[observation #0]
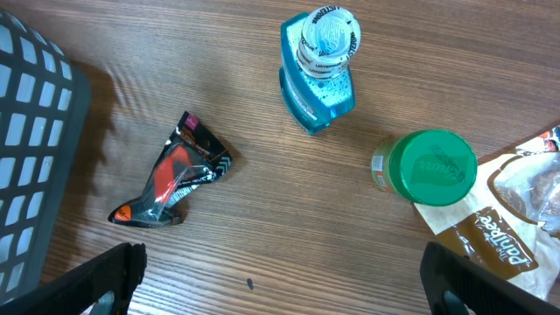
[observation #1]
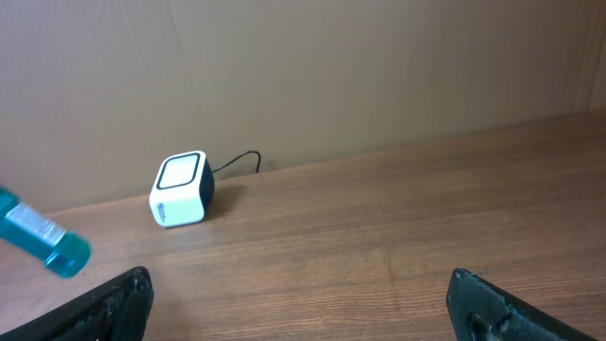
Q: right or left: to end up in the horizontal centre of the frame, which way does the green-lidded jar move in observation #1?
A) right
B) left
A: A
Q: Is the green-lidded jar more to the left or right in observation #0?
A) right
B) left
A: A
